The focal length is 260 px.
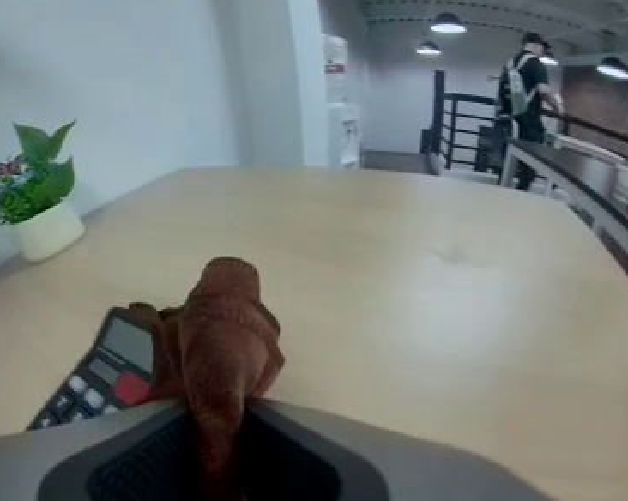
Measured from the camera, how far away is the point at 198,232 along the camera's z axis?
36.4 cm

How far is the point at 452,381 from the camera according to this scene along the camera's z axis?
0.18 m

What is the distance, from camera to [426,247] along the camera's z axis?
0.34 meters

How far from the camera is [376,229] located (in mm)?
376

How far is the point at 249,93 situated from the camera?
3.471 feet

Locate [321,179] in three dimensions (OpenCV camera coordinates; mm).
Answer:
(21, -155, 574)

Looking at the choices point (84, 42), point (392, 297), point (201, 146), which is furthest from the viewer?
point (201, 146)

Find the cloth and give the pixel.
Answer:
(218,335)

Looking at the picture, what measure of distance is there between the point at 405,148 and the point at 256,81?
5.25 metres

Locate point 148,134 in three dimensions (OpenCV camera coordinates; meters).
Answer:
(-0.454, -0.353, 0.612)

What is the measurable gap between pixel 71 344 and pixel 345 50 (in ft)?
7.08

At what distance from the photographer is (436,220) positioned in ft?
1.33

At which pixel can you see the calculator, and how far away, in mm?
(96,373), 116 mm

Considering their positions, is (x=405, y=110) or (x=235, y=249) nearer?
(x=235, y=249)

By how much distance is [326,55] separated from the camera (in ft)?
5.11

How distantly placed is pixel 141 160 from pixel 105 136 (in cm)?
13.4

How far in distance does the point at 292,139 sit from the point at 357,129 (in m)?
1.05

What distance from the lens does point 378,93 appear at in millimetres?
5113

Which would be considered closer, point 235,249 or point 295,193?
point 235,249
